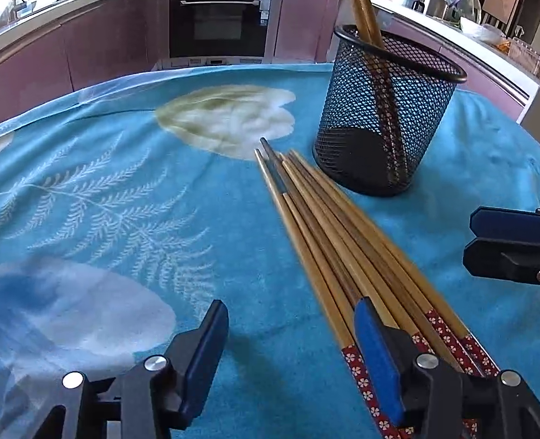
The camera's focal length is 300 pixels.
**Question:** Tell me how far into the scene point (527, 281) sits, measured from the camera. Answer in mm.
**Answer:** 90 mm.

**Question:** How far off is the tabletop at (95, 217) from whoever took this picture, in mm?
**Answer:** 160 mm.

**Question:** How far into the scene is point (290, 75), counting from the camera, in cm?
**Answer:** 31 cm.

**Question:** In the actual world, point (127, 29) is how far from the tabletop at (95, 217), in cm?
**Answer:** 168 cm.

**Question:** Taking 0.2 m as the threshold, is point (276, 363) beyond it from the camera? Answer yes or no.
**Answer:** No.

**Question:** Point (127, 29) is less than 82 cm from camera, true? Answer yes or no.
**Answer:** No.

